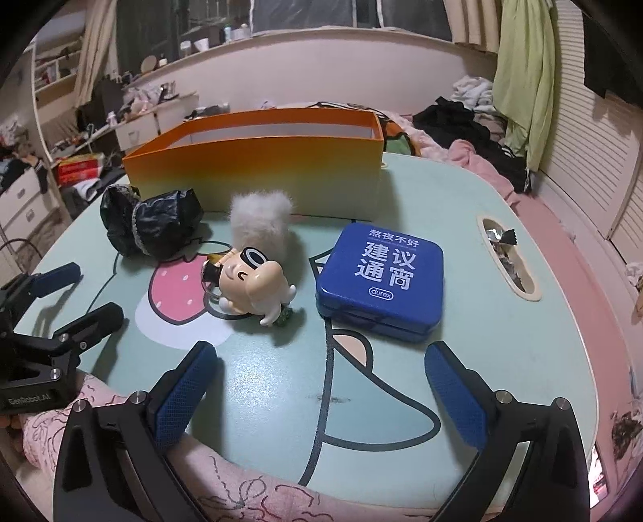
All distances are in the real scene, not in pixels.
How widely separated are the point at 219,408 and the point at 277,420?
0.096 ft

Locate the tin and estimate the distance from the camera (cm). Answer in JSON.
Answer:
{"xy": [380, 276], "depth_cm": 12.7}

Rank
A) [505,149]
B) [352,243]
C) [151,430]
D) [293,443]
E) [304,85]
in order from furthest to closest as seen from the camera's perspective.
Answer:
[304,85], [505,149], [352,243], [293,443], [151,430]

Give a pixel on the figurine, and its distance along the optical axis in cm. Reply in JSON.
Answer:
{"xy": [251, 283], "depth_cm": 11.0}

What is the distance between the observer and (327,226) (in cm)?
19.4

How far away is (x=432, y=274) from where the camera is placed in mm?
128

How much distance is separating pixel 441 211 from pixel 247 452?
245mm

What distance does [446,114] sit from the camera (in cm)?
90.0

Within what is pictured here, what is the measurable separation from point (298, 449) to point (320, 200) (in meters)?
0.16

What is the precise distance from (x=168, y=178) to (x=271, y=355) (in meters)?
0.18

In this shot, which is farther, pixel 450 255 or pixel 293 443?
pixel 450 255

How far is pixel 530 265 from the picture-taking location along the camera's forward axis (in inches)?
6.45

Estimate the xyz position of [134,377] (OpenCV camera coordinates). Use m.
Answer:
(-0.109, 0.061, 0.105)

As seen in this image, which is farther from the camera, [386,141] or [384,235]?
[386,141]

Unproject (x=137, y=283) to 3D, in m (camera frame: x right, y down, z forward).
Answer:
(-0.145, 0.008, 0.156)

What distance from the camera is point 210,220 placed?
206mm

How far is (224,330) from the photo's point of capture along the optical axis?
13.1cm

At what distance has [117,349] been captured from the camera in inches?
4.57

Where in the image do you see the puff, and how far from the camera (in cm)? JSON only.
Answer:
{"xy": [261, 219], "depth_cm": 12.9}

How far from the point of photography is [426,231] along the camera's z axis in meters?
0.19
